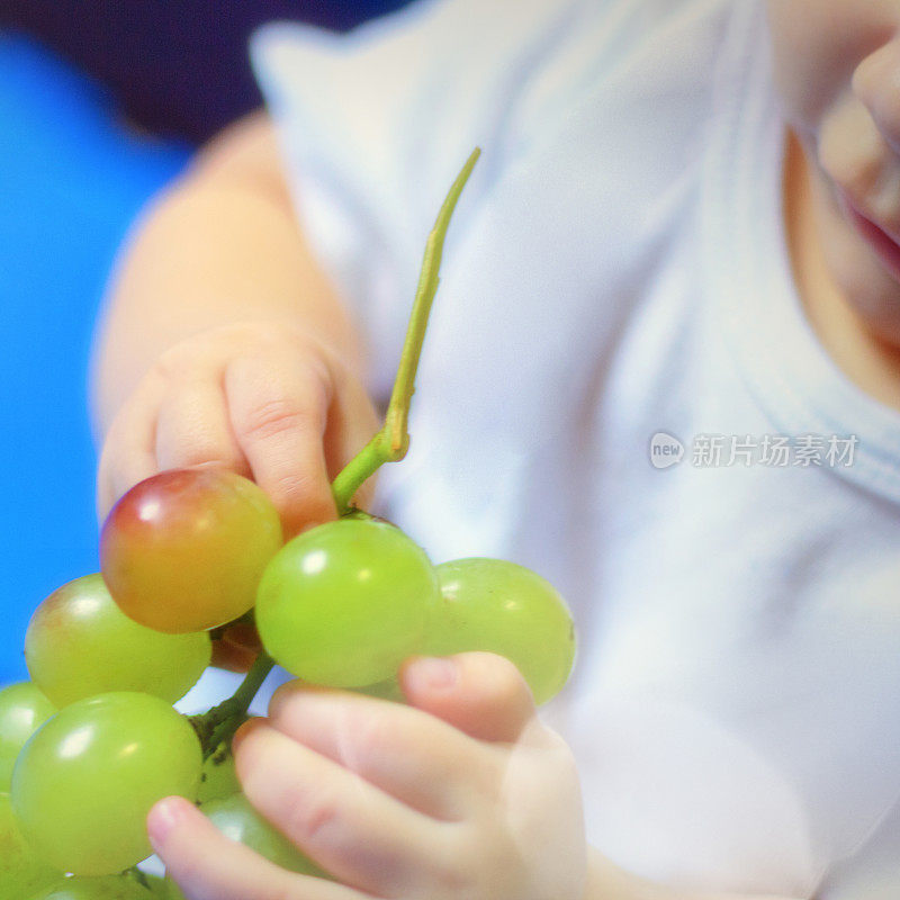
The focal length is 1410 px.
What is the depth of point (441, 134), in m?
0.271
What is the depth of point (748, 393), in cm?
22.8
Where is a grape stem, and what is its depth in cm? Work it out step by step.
Location: (361, 462)
Opposite edges: (204, 759), (478, 147)
Span in the image = √((478 − 204)² + (759 − 147)²) = 671 px
Real span ≈ 8.8 cm
Distance = focal length × real span ÷ span in the image = 1410 × 8.8 ÷ 671 = 18.5 cm
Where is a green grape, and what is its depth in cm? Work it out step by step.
Location: (102, 780)
Opposite edges: (35, 847), (172, 710)
Span in the image = √((172 − 35)² + (847 − 710)²) = 194 px
Real span ≈ 2.4 cm
Distance = focal length × real span ÷ span in the image = 1410 × 2.4 ÷ 194 = 17.4 cm
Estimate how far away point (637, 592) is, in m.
0.238
